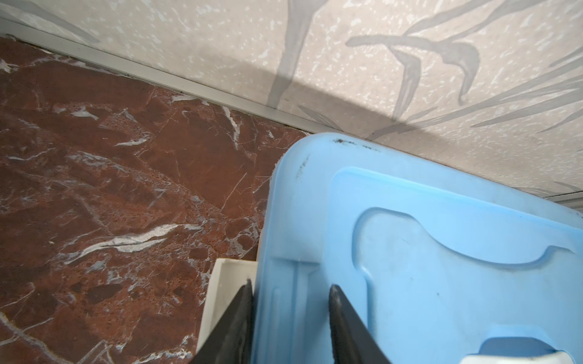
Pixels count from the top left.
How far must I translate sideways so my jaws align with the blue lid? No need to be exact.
11 cm right
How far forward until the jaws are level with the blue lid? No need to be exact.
4 cm
